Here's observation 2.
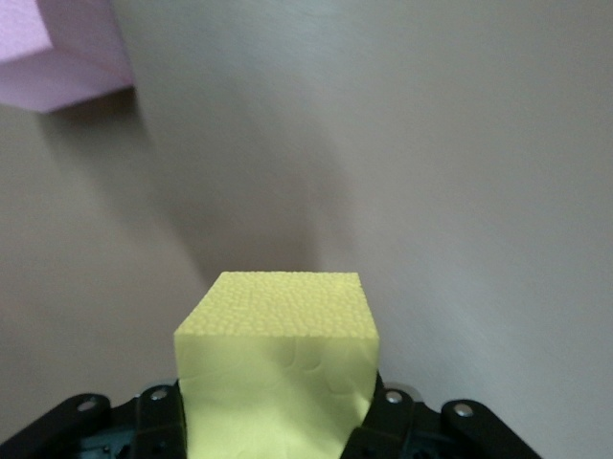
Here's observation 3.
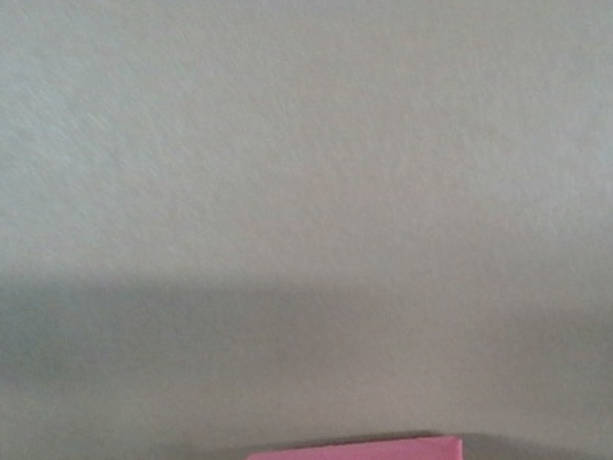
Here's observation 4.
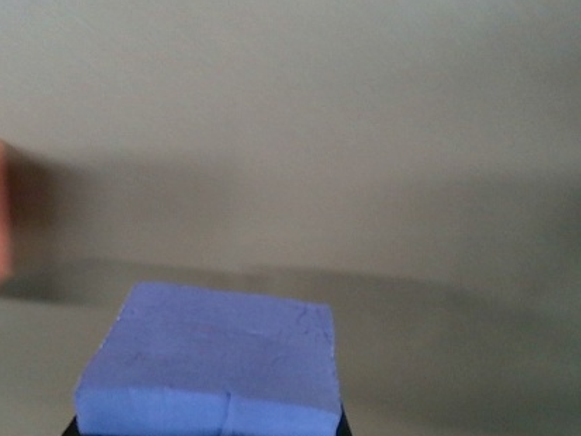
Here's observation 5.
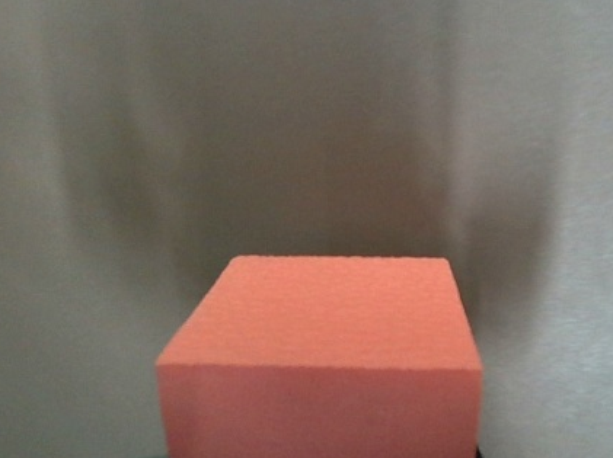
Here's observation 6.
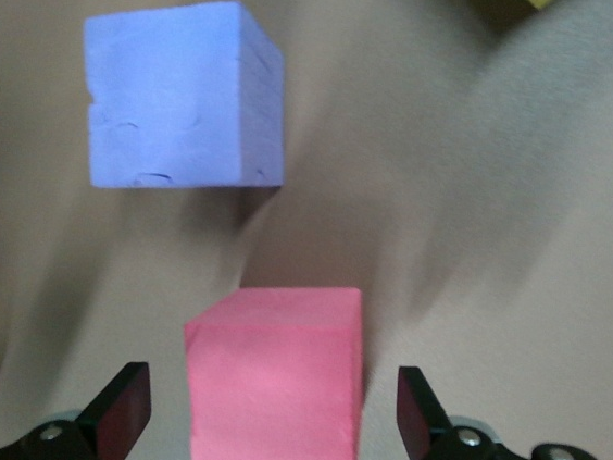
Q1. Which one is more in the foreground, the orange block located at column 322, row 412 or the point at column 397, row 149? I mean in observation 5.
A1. The orange block located at column 322, row 412

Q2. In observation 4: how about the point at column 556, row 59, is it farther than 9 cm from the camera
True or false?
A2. True

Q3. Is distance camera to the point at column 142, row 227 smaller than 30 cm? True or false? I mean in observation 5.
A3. True

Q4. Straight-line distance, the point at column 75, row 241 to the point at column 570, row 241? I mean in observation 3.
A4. 14.5 cm

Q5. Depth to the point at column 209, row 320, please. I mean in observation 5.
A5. 11.6 cm

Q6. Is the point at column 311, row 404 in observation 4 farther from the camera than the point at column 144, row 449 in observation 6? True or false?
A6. False

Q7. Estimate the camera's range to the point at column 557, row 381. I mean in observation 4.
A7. 25.2 cm

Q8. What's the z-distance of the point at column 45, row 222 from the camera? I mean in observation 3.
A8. 19.4 cm

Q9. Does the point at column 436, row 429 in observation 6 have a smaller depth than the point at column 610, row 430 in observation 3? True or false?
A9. True

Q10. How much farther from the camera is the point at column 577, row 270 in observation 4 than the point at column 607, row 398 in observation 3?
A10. 7.4 cm

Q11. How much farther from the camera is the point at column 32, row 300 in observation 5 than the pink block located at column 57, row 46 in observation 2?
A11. 5.6 cm

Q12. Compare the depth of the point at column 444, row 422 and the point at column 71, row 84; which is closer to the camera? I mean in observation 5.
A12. The point at column 444, row 422

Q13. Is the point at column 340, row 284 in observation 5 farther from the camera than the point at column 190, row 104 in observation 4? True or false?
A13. False

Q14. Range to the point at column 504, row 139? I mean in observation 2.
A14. 19.9 cm

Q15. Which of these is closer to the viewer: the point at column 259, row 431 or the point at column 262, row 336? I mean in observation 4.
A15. The point at column 259, row 431

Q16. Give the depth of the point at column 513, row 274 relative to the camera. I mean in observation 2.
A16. 21.2 cm

